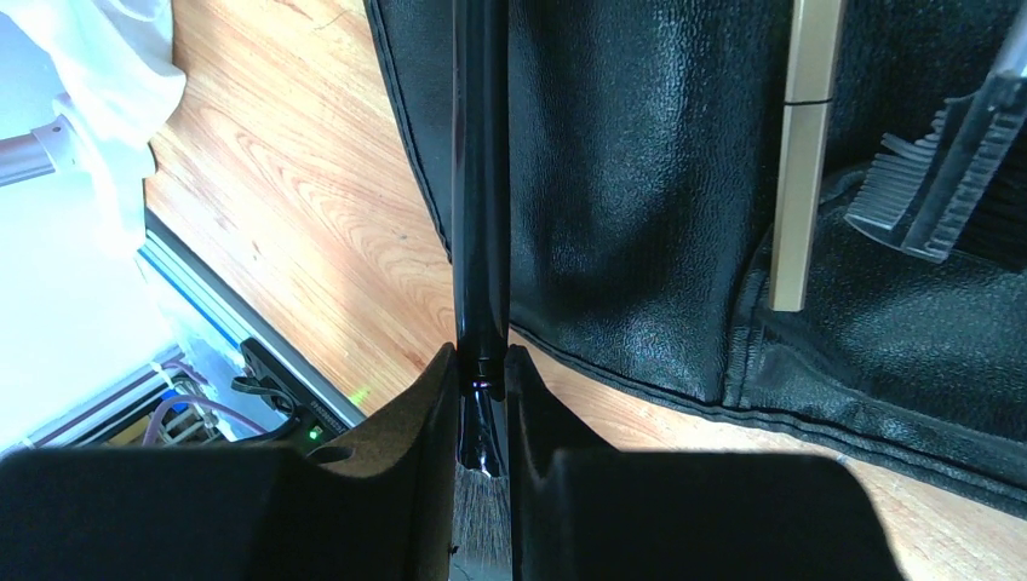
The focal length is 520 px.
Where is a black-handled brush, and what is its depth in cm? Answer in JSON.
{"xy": [480, 121], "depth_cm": 11.2}
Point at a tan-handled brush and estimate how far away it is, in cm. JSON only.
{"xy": [810, 42], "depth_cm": 7.8}
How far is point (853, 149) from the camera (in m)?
0.084
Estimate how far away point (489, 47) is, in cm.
10.6
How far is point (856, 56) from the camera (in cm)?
7.7
